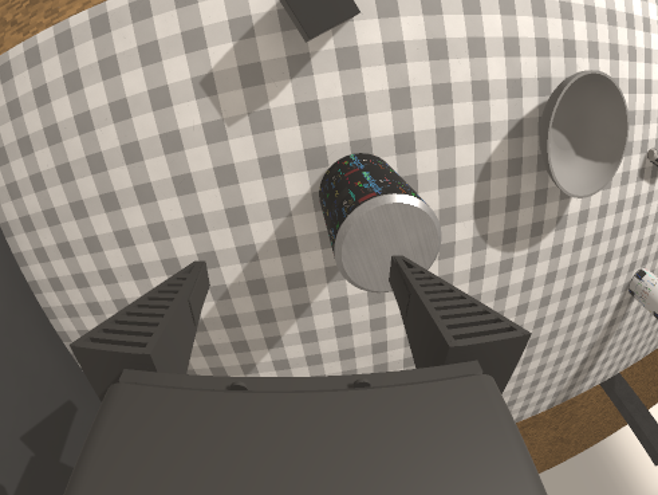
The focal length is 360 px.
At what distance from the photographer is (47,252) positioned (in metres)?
0.313

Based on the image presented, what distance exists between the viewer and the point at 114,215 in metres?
0.304

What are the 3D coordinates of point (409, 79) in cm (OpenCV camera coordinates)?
(7.2, -14.3, 27.9)

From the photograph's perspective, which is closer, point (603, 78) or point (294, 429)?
point (294, 429)

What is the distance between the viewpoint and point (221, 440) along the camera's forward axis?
7.4 cm

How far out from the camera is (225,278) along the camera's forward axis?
0.353 metres

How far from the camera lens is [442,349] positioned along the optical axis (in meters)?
0.104

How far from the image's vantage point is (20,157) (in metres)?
0.258

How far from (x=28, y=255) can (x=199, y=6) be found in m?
0.335

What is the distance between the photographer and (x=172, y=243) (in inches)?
12.88

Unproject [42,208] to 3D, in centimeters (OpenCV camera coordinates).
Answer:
(-30.1, -3.5, 28.8)

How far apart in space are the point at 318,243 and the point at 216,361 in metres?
0.204

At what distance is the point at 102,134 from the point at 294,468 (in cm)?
31.6

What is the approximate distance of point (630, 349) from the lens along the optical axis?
1.896 feet

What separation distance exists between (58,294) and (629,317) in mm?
925

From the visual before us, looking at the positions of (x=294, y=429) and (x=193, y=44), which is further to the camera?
(x=193, y=44)
